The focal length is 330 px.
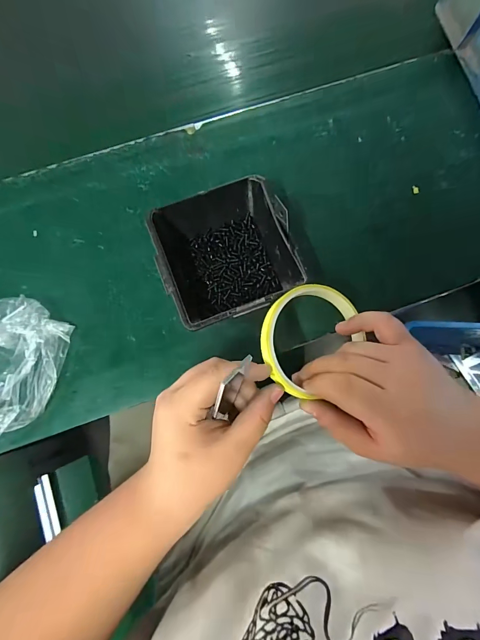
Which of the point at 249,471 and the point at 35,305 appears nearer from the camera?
the point at 35,305

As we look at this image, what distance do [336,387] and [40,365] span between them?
271 millimetres

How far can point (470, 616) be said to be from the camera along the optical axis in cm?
16.5

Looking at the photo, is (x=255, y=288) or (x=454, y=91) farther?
(x=454, y=91)

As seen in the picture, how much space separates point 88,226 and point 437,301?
3.936ft

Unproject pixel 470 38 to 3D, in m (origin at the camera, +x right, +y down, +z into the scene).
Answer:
(0.269, -0.327, 0.380)

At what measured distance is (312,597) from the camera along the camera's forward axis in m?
0.211

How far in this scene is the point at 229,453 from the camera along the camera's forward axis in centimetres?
22.4

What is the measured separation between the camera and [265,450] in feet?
1.263

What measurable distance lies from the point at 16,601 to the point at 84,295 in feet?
0.823

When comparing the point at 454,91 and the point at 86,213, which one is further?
the point at 454,91

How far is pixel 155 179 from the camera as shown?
371 mm

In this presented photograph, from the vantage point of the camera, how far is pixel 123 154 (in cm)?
37.6

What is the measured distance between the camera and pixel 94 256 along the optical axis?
0.353m

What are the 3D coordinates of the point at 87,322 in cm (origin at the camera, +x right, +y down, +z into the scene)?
(-15.8, 0.3, 33.8)

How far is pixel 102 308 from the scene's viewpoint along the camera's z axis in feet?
1.120

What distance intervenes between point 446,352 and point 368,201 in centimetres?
85.8

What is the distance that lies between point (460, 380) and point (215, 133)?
41.80 inches

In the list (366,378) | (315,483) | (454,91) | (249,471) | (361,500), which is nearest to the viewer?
(366,378)

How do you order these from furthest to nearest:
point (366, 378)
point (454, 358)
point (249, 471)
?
1. point (454, 358)
2. point (249, 471)
3. point (366, 378)

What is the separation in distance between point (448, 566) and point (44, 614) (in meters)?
0.257

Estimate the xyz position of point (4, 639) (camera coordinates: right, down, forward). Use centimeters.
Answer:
(-15.2, 20.6, 21.1)

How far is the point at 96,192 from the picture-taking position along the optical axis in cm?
36.8
